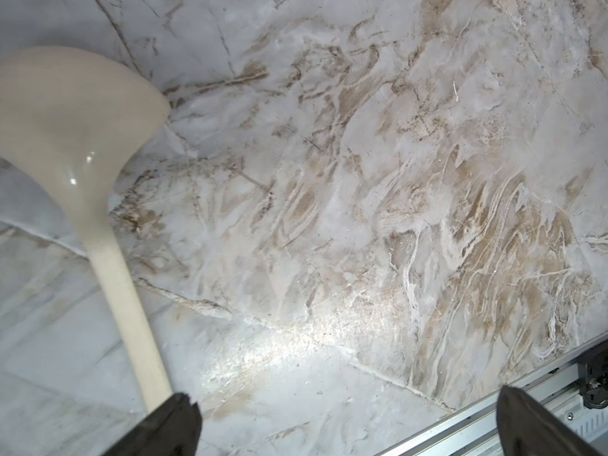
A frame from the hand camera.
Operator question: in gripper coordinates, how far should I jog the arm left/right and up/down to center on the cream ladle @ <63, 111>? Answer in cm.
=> Left 14.0 centimeters, up 7.0 centimeters
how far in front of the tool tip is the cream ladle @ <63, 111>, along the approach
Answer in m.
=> Approximately 0.097 meters
